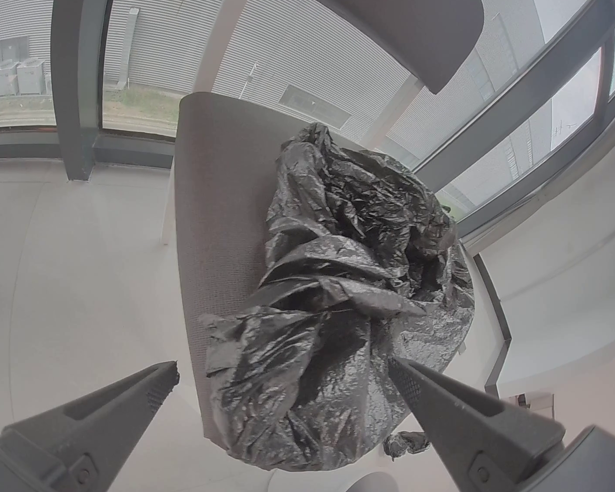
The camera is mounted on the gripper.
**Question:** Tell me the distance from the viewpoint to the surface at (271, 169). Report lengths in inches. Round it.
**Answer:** 8 inches

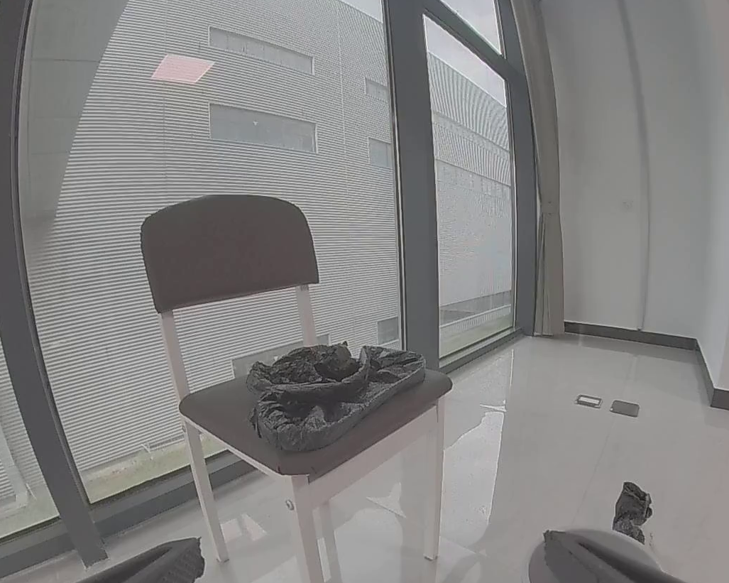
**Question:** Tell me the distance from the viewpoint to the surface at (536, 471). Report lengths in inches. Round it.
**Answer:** 39 inches

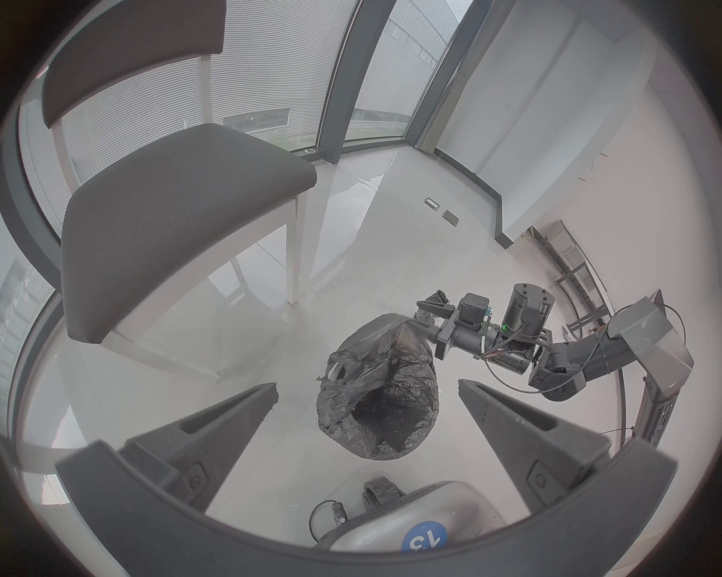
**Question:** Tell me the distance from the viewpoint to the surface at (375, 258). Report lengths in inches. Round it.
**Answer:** 33 inches

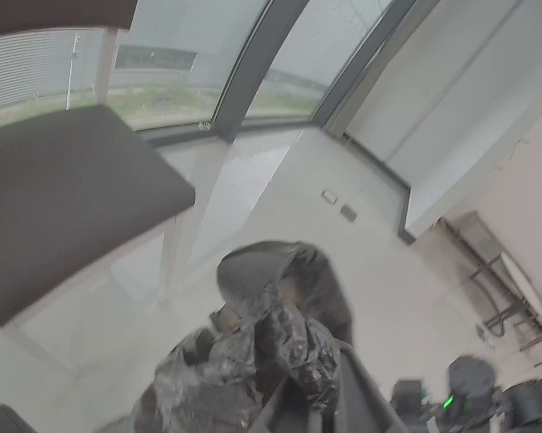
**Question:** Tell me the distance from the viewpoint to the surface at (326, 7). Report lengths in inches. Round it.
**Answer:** 49 inches

